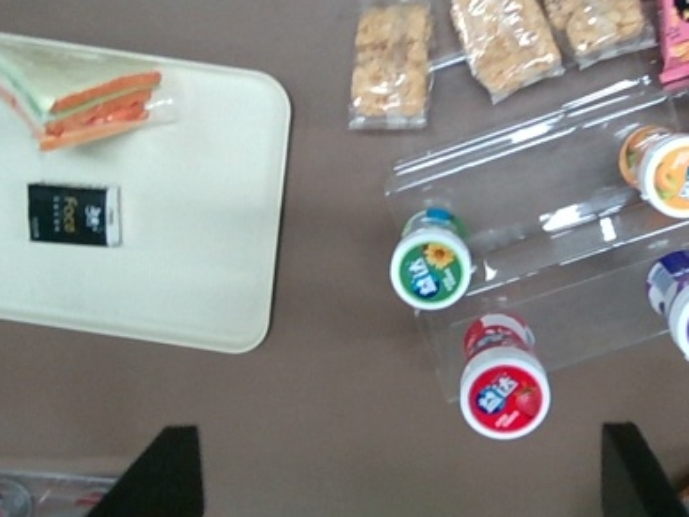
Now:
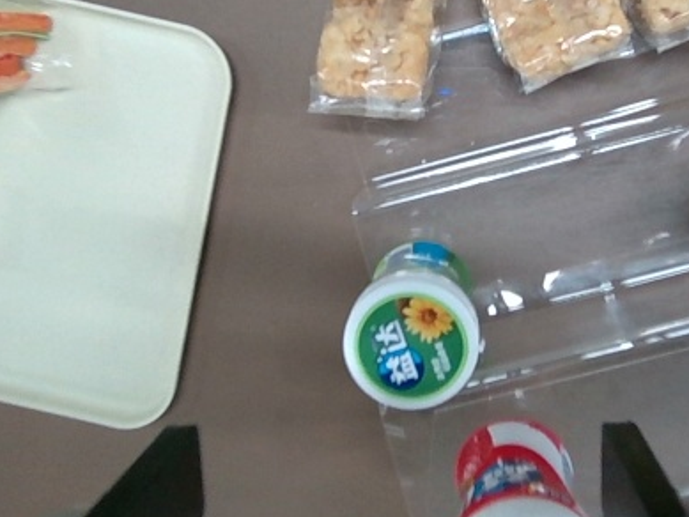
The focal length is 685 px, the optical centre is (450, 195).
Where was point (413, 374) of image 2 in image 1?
[433, 288]
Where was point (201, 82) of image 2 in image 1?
[269, 109]
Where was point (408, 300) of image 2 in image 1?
[426, 245]
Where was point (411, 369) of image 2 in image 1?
[432, 285]
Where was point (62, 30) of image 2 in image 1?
[168, 81]
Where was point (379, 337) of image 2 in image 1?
[411, 268]
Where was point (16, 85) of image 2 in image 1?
[141, 122]
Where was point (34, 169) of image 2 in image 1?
[157, 179]
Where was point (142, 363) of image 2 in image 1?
[244, 308]
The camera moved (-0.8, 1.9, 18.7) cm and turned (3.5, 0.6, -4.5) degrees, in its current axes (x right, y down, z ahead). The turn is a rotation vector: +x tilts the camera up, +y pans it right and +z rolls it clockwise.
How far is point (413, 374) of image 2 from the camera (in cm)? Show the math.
Same point in image 1: (433, 288)
Lens distortion: small
Corrected for the turn = (433, 288) rotated by (-3.5, -0.6, 4.5) degrees = (417, 329)
Shift in y = 329 - 374 = -45 px
Pixels from centre = 329 - 195 = 134 px
Depth = (focal length · move down - pixels from centre · move ahead) / shift = (685 · 1.9 - 134 · 18.7) / (-45) = (1301.5 - 2505.8) / (-45) = -1204.3 / (-45) = 26.8 cm
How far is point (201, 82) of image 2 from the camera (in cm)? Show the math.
Same point in image 1: (269, 109)
Lens distortion: small
Corrected for the turn = (269, 109) rotated by (-3.5, -0.6, 4.5) degrees = (268, 137)
Shift in x = 268 - 201 = 67 px
Pixels from centre = 268 - 450 = -182 px
Depth = (focal length · move right - pixels from centre · move ahead) / shift = (685 · (-0.8) - (-182) · 18.7) / 67 = (-548 - (-3403.4)) / 67 = 2855.4 / 67 = 42.6 cm
